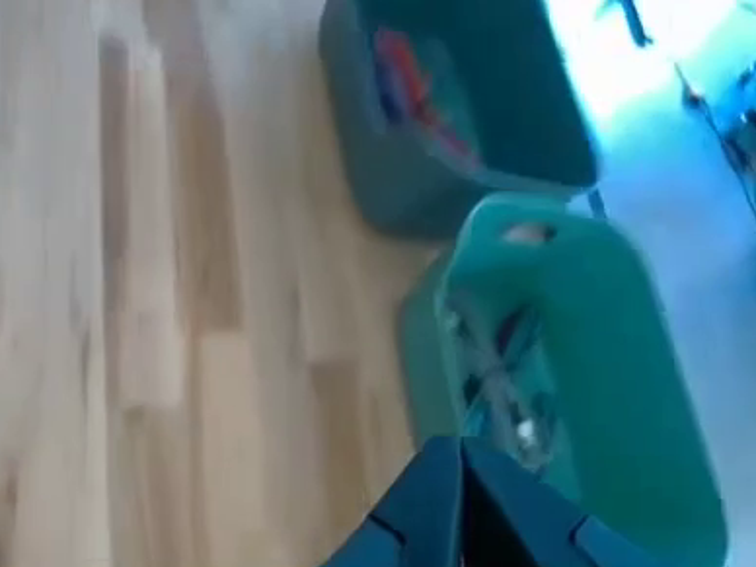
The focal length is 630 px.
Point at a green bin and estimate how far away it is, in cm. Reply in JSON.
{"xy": [482, 39], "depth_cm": 61.2}
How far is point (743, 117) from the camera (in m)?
3.111
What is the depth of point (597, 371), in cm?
52.4
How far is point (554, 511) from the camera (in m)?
0.076
